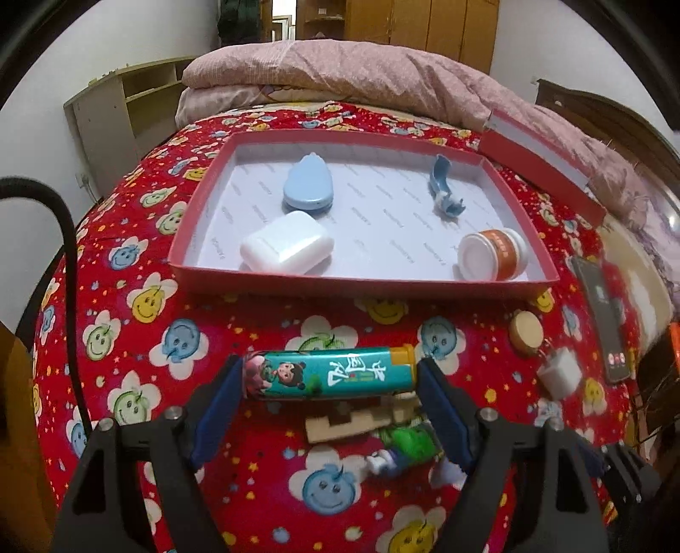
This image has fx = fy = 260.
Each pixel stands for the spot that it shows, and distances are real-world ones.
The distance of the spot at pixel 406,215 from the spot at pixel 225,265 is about one hundred fifty millimetres.
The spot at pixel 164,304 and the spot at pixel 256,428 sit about one hundred one millimetres from each other.
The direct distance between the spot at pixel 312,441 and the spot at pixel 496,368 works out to one hundred twenty-seven millimetres.
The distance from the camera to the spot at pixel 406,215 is two hundred seven millimetres.
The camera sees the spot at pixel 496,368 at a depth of one hundred forty-three millimetres.
